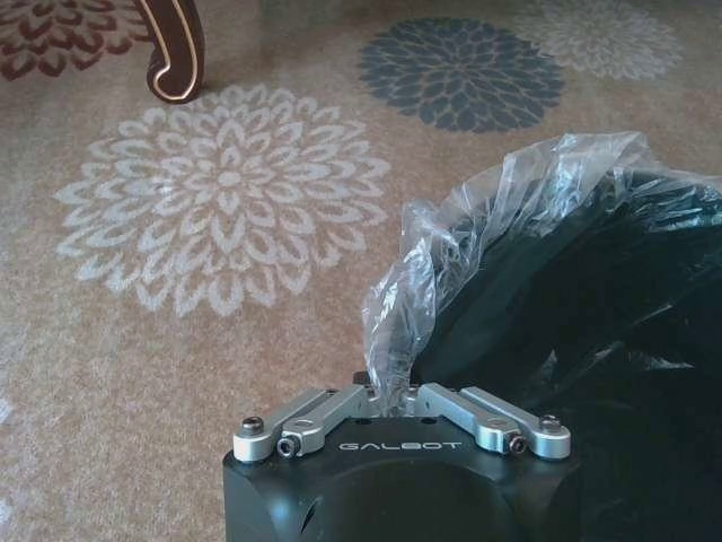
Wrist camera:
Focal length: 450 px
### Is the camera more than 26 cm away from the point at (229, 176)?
yes

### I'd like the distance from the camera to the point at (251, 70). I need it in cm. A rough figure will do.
Roughly 77 cm.

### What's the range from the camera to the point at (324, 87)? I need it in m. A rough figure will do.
The point at (324, 87) sits about 0.75 m away.

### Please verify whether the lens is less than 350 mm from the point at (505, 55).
no

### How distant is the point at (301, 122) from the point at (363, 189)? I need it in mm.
Roughly 172 mm in a straight line.

